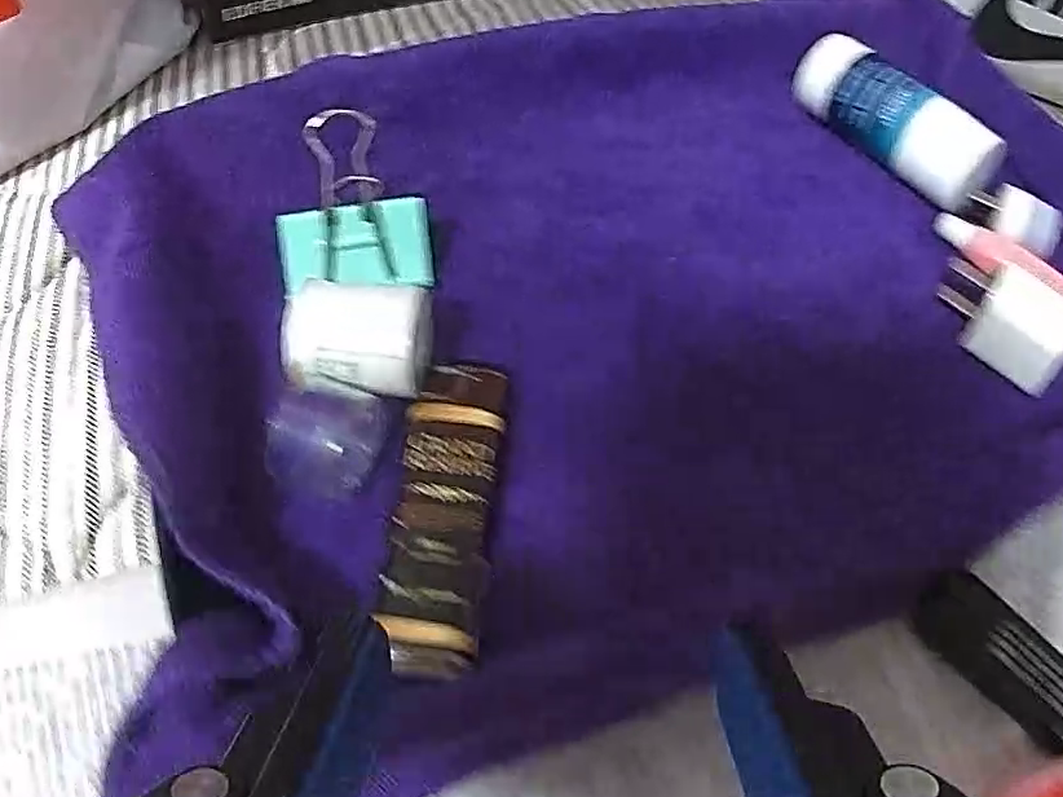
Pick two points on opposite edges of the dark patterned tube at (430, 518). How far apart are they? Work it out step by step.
Real span ≈ 2.3 cm
Edge pixels: (392, 513), (490, 528)
Span in pixels = √((490 − 392)² + (528 − 513)²) = 99 px
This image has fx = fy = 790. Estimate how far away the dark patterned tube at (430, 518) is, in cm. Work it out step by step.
Depth = focal length × real span / span in pixels = 790 × 2.3 / 99 = 18.4 cm
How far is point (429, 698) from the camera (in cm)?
13.8
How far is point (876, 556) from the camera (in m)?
0.19
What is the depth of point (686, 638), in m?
0.15
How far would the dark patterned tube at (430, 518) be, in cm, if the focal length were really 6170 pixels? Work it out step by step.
Depth = focal length × real span / span in pixels = 6170 × 2.3 / 99 = 143.3 cm
